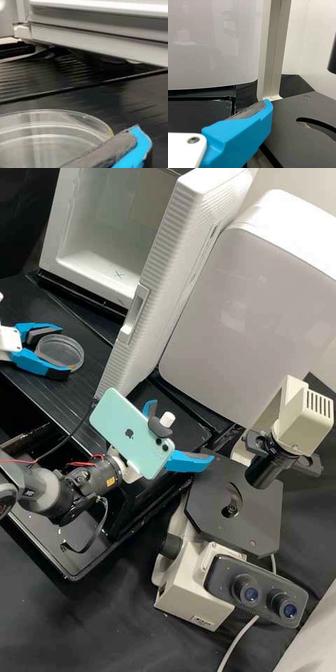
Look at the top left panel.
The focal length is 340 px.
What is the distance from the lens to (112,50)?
30.6cm

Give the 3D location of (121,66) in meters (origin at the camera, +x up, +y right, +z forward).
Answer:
(0.022, 0.046, 0.415)

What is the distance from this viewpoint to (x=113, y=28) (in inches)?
11.66

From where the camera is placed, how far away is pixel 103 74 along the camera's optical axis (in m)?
0.39

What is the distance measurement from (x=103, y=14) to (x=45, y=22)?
9.6cm

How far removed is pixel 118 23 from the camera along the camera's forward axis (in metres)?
0.29

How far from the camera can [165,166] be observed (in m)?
0.20

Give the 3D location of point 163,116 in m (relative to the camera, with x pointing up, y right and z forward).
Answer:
(-0.026, 0.063, 0.268)

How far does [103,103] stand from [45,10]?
132 millimetres

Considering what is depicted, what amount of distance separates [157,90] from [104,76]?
0.240ft

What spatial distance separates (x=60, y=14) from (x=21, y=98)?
3.68 inches

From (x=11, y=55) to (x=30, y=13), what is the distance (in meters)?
0.06

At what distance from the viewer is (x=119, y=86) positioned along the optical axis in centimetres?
34.6

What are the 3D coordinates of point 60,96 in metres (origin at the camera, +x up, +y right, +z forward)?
(-0.012, -0.021, 0.324)

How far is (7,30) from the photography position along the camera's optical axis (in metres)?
0.43

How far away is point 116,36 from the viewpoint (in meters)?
0.30

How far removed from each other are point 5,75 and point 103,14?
0.515 feet

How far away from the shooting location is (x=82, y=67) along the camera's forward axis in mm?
426
